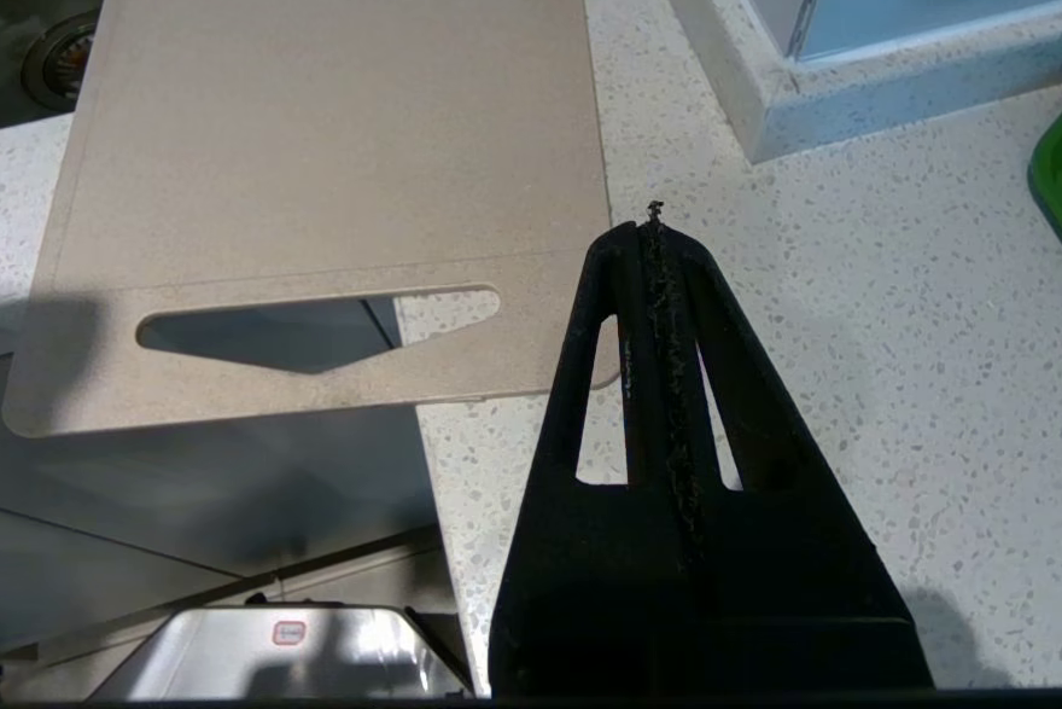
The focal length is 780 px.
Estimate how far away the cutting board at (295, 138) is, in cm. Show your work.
Physical size ≈ 25.0 cm
Edges: (69, 138), (600, 138)
Apparent size = 600 - 69 = 531 px
Distance from the camera = focal length × physical size / apparent size = 780 × 25.0 / 531 = 36.7 cm
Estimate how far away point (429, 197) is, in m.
0.344
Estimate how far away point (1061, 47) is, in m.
0.340
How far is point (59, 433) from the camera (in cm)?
30.2
